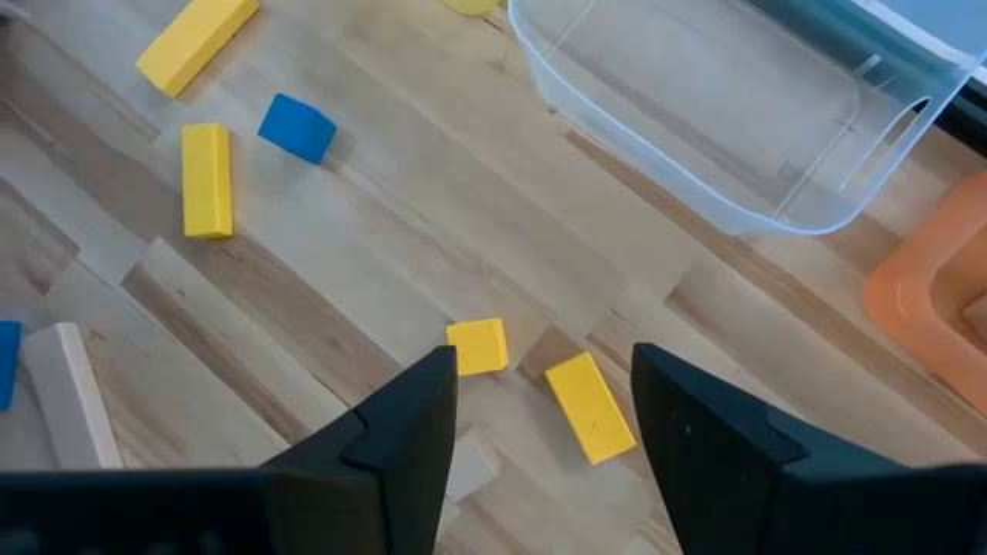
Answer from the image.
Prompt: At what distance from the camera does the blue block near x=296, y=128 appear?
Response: Roughly 31 cm from the viewpoint.

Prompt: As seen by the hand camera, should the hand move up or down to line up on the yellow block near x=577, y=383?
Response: Nudge it down.

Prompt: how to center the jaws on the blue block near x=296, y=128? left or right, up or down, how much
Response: Adjust 14 cm left and 3 cm up.

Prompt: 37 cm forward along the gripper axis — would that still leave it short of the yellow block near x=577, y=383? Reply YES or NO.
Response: NO.

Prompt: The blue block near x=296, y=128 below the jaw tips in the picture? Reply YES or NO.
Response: NO.

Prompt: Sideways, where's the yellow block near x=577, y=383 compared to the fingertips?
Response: Close to 3 cm right.

